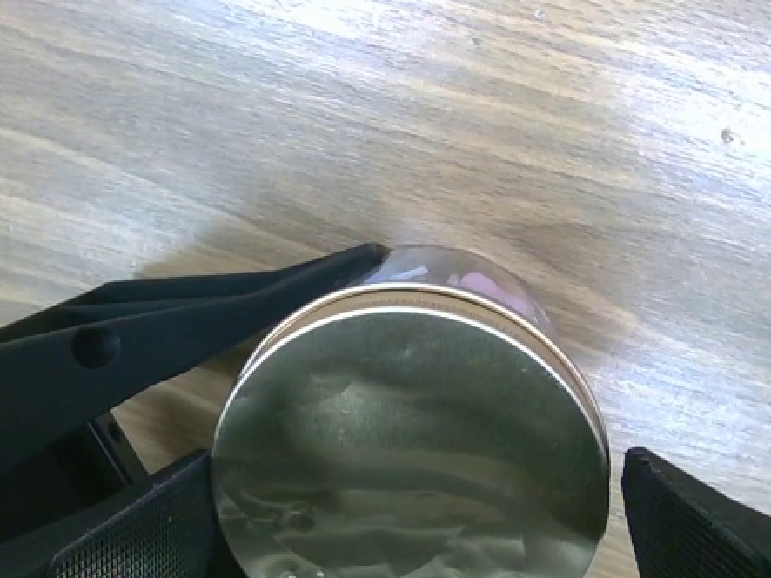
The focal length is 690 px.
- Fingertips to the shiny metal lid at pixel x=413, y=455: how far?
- 14 millimetres
